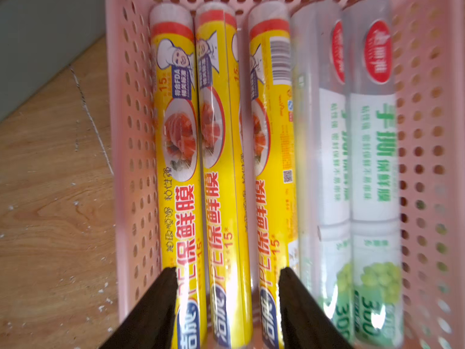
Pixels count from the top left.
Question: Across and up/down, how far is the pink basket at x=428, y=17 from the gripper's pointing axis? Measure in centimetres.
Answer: 16.6 cm to the right, 11.1 cm up

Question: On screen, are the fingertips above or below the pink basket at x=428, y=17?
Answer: below

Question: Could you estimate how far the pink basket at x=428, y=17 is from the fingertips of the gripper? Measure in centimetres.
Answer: 24.0 cm

